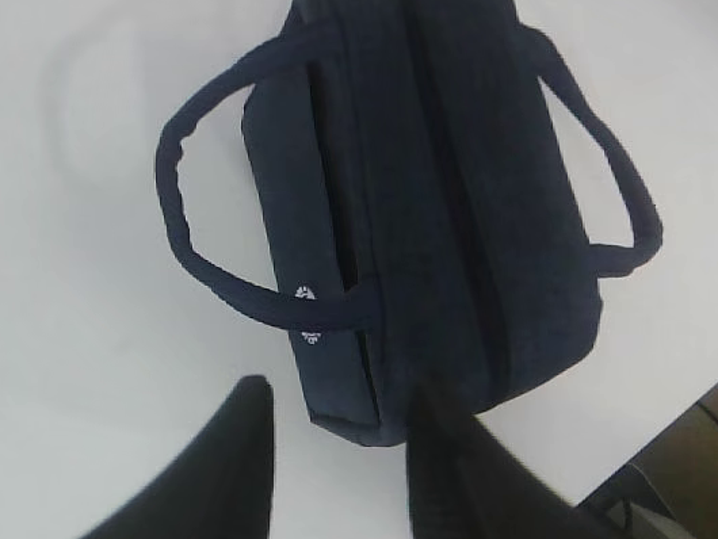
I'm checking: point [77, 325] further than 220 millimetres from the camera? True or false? True.
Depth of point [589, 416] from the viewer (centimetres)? 47.6 centimetres from the camera.
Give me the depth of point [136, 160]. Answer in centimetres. Approximately 46.4 centimetres.
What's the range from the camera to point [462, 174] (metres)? Somewhere near 0.276 metres.
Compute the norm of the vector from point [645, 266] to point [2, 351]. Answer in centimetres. roughly 45.0 centimetres
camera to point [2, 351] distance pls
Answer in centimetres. Roughly 43.2 centimetres from the viewpoint.
